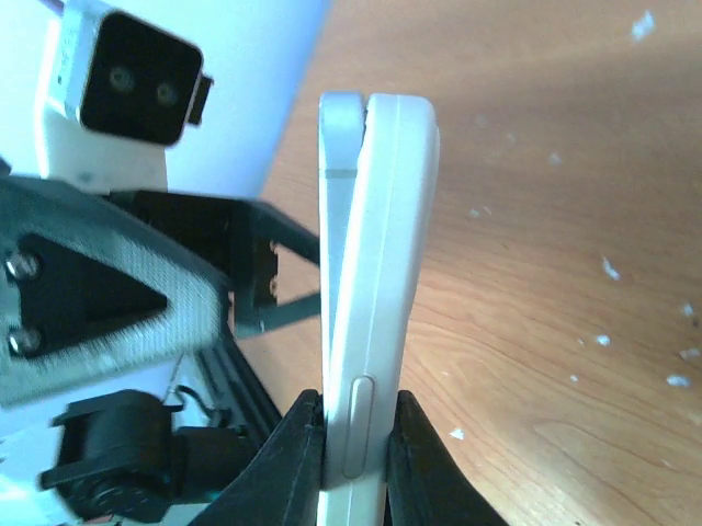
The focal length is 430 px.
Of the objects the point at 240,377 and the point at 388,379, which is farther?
the point at 240,377

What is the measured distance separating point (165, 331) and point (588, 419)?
0.171 meters

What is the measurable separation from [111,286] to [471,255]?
18.8cm

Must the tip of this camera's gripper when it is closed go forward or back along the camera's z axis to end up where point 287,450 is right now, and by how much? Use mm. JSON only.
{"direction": "back", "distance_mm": 30}

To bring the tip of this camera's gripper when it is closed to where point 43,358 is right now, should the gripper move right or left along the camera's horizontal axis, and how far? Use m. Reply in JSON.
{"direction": "left", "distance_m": 0.087}

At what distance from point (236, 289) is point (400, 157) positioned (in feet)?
0.509

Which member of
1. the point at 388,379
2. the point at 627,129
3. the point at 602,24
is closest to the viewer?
the point at 388,379

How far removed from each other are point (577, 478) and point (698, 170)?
13.5 centimetres

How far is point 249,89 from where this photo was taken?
60.1 cm

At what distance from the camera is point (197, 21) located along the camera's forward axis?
21.59 inches

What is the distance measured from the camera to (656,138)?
0.186m

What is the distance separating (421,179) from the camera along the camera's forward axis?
0.063 m

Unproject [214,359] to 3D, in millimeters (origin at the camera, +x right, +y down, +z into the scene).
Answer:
(-168, 122, 528)

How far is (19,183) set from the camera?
115mm

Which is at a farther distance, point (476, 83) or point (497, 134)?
point (476, 83)

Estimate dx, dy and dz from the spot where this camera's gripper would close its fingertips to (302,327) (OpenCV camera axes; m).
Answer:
(-0.046, 0.028, 0.296)

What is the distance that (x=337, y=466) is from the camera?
71mm

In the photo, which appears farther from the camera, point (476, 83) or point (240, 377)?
point (240, 377)

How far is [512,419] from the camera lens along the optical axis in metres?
0.207

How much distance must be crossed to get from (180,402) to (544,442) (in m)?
0.521

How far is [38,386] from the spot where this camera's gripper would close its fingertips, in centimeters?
9.1

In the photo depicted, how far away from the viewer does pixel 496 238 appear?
24.2cm

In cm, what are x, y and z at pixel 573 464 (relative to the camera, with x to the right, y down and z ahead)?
(9.4, 8.6, 18.0)

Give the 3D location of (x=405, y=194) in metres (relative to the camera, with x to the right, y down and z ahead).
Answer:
(0.008, -0.010, 0.063)

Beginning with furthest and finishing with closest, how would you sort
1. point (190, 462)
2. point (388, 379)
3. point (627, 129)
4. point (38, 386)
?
1. point (190, 462)
2. point (627, 129)
3. point (38, 386)
4. point (388, 379)

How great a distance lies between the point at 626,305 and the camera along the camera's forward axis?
7.04 inches
